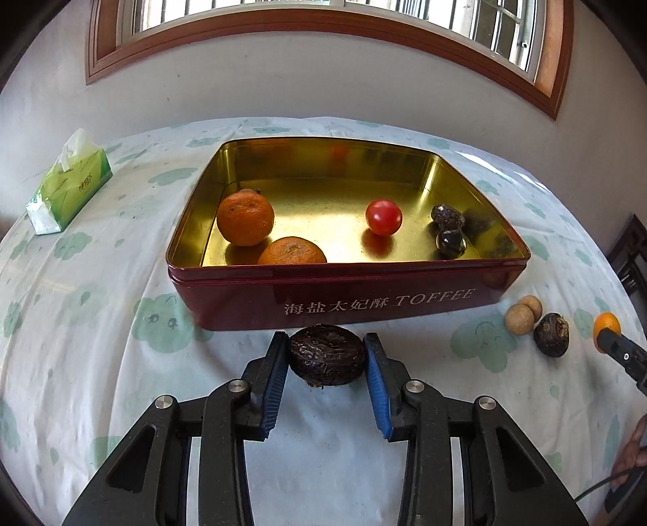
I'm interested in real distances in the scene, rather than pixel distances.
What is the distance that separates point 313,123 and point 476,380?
46.7cm

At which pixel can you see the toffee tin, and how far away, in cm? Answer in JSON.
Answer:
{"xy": [364, 302], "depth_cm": 13.0}

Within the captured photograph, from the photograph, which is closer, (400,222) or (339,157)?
(400,222)

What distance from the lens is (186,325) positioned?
0.13m

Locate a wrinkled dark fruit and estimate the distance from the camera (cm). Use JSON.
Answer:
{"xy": [325, 356], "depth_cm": 10.2}

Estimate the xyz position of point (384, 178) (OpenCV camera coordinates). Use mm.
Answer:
(68, -110, 265)

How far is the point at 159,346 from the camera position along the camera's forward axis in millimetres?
119

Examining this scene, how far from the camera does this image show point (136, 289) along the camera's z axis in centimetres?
14.2

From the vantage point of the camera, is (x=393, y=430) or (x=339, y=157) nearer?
(x=393, y=430)

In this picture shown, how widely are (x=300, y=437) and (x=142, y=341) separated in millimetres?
108

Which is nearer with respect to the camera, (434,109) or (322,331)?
(322,331)

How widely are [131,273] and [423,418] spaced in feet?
0.67

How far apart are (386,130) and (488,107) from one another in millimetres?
402

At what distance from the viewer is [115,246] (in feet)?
0.55

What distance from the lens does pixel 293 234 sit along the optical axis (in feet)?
0.64

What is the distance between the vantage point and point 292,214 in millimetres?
211

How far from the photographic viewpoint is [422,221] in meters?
0.23

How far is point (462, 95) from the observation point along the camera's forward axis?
18.50 inches

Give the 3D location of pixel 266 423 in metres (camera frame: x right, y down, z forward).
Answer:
(-0.019, 0.049, 0.069)
